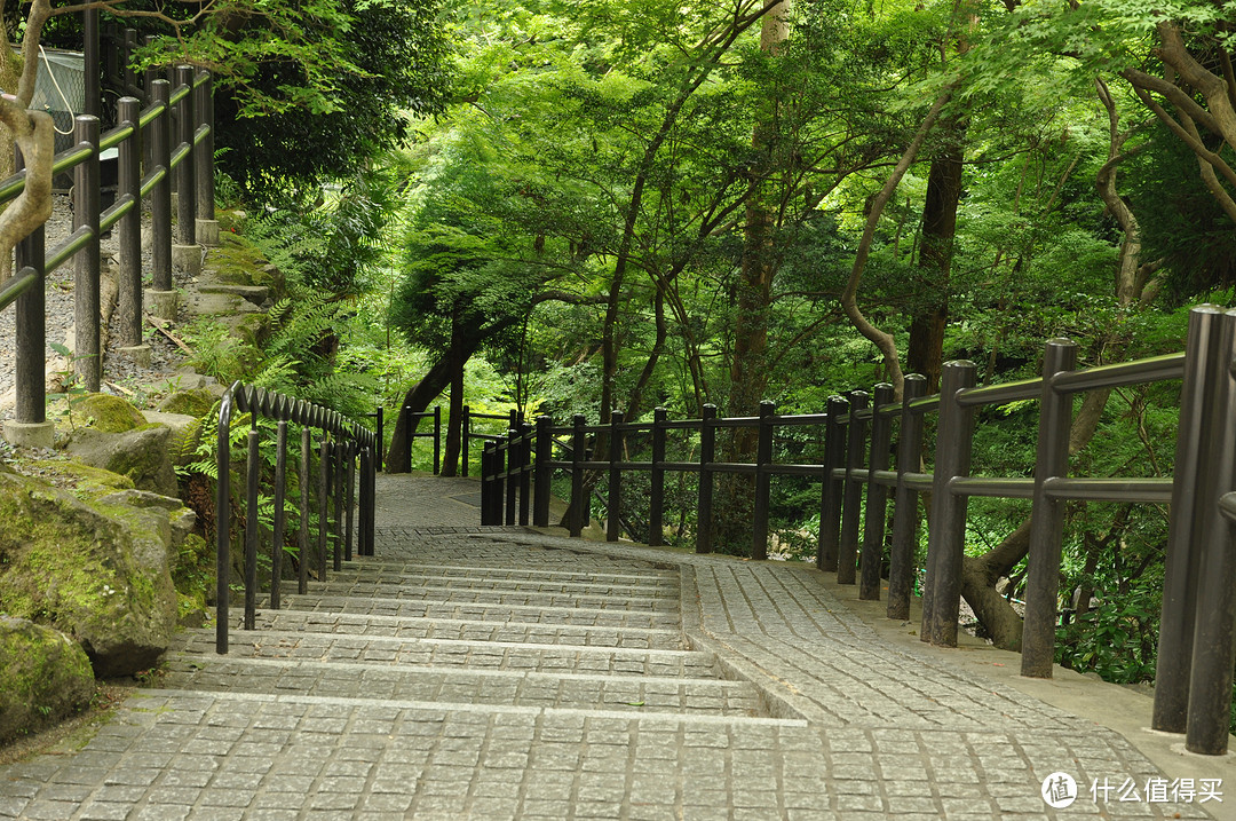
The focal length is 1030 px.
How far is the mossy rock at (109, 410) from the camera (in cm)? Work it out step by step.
Endpoints: (73, 405), (146, 423)
True size ≈ 36.0 cm
Apparent size = √((146 − 73)² + (423 − 405)²) = 75 px
Depth = focal length × true size / apparent size = 1030 × 36.0 / 75 = 494.4 cm
